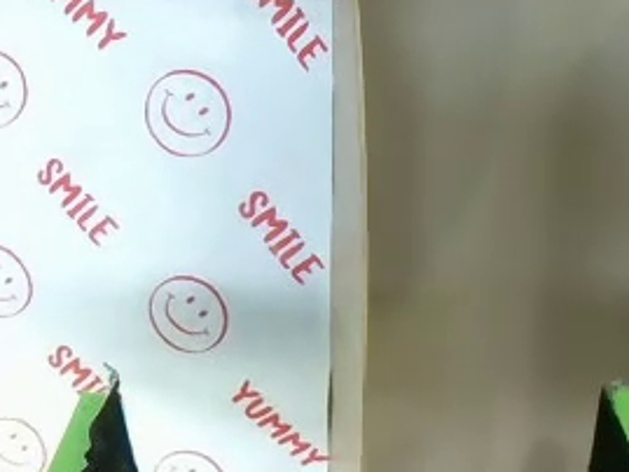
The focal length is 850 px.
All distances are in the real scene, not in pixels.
How far do you reckon the point at (347, 339) is from the point at (195, 146)?

Looks like 0.051 m.

what depth is the point at (150, 419) at

The camera is 0.189 m from the point at (150, 419).

Estimate the distance between the camera and the point at (195, 146).

Looks like 0.167 m.

Based on this photo, what's the distance between the point at (129, 244) and the point at (178, 153)?

They're about 0.023 m apart.

Work out how far the point at (197, 438) is from the point at (150, 419).

Roughly 0.012 m in a straight line.

Camera-to-point at (197, 438) range?

The camera is 0.189 m from the point at (197, 438).

